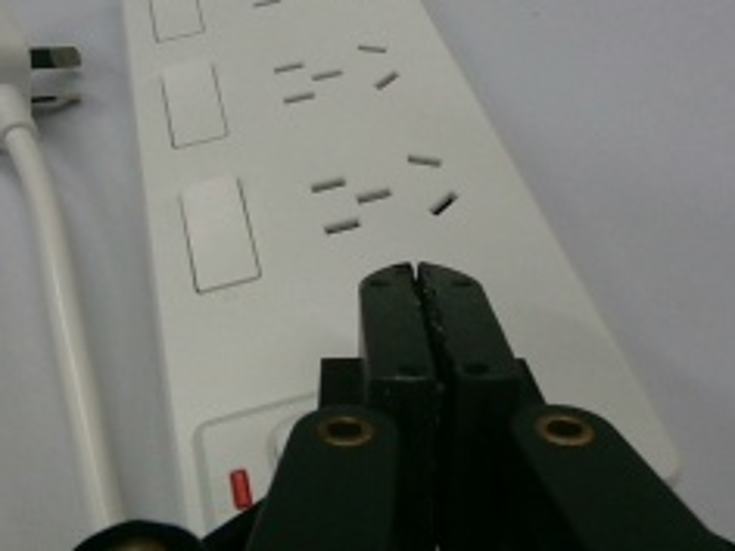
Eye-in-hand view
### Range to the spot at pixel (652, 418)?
11.9 centimetres.

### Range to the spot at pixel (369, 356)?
8.1 centimetres.

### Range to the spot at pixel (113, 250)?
17.7 centimetres.

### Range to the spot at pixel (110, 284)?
17.0 centimetres.

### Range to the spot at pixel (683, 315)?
16.0 centimetres.

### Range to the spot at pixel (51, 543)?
13.4 centimetres.

